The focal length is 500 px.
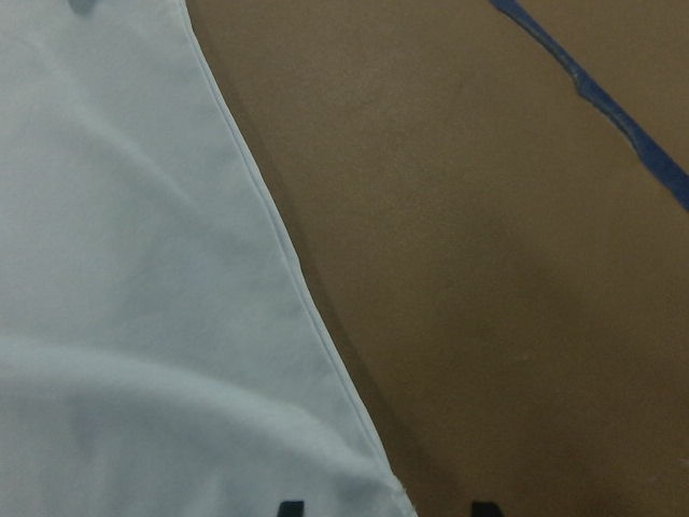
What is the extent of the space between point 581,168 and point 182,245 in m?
0.180

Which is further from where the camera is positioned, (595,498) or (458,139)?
(458,139)

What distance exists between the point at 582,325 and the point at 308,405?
107 millimetres

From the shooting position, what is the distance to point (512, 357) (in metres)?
0.185

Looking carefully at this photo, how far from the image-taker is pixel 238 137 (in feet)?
0.827

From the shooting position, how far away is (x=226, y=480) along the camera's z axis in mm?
188

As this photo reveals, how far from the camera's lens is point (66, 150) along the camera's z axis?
273mm

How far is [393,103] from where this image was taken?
24.0 centimetres

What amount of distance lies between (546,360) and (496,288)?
0.032 m

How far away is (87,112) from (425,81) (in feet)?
0.618

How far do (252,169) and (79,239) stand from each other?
9.4 cm

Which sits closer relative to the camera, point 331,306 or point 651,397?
point 651,397

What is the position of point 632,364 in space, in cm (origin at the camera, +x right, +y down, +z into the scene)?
(10.1, 3.8, 17.6)

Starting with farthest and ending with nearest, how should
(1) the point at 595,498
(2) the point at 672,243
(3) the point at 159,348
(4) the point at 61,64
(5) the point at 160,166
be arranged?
(4) the point at 61,64 → (5) the point at 160,166 → (3) the point at 159,348 → (2) the point at 672,243 → (1) the point at 595,498

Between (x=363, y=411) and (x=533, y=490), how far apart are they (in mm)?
63

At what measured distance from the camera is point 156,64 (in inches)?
11.16

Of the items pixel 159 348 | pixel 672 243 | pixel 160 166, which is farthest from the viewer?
pixel 160 166

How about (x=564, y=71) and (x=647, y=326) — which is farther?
(x=564, y=71)

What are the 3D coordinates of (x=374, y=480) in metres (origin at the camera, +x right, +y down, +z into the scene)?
(0.010, 0.078, 0.174)

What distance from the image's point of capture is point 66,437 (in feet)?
0.684

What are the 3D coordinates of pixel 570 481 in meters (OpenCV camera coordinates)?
(0.075, 0.075, 0.166)

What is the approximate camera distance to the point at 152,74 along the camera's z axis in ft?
0.923

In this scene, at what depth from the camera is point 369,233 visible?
217 mm
